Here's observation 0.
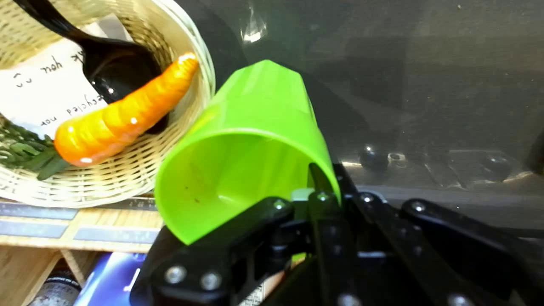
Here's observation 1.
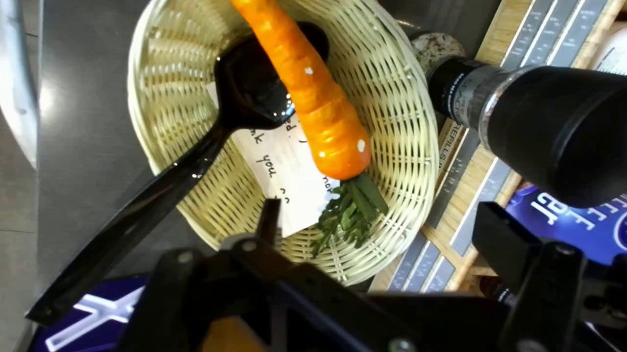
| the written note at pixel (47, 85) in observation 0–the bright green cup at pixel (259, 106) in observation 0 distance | 0.199 m |
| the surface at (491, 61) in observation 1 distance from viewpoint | 0.251 m |
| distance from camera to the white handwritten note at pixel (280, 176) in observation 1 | 0.271 m |
